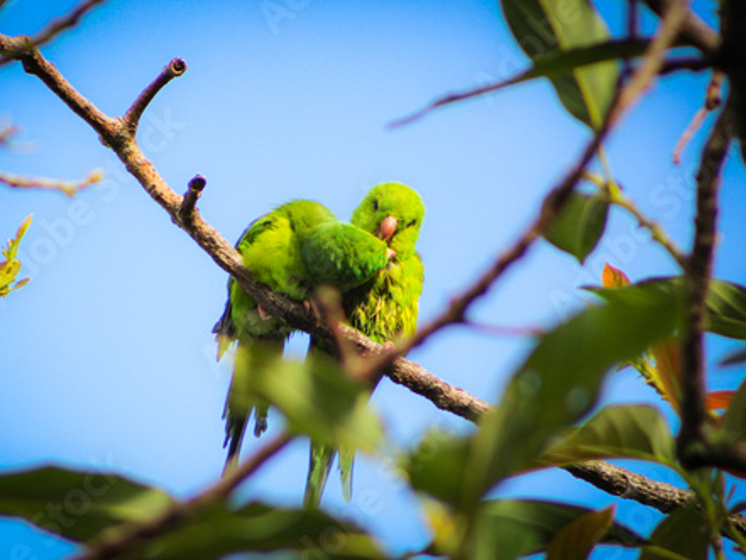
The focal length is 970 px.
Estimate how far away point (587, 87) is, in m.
0.282
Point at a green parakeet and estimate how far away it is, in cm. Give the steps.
Pixel: (379, 301)
Opposite edges: (315, 505), (406, 186)
Size in the image = sqrt((406 - 315)^2 + (505 - 186)^2) = 332 px
Actual size ≈ 22.0 cm
Distance from the camera = focal length * actual size / size in the image = 970 * 22.0 / 332 = 64.3 cm
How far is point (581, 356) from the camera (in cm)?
21.9
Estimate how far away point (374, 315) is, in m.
0.630
